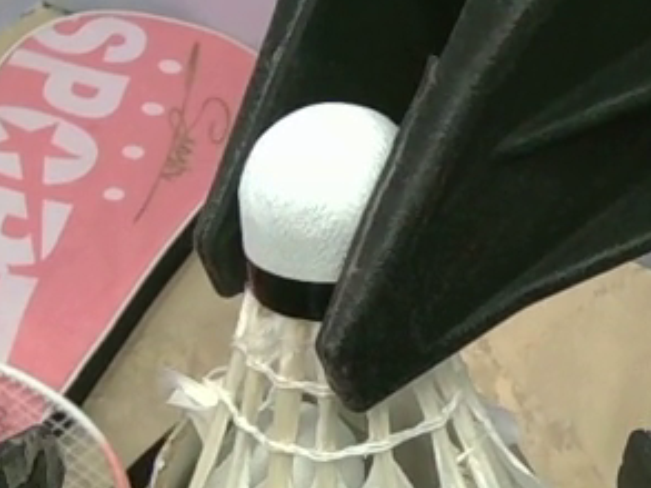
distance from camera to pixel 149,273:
698 millimeters.
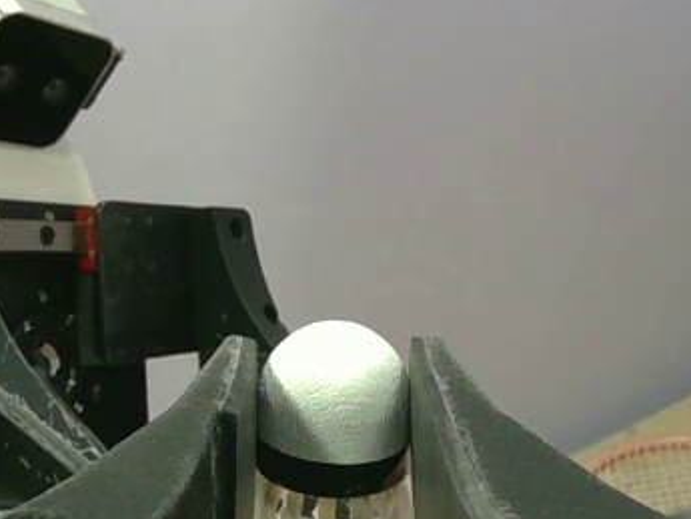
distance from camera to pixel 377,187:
707 millimeters.
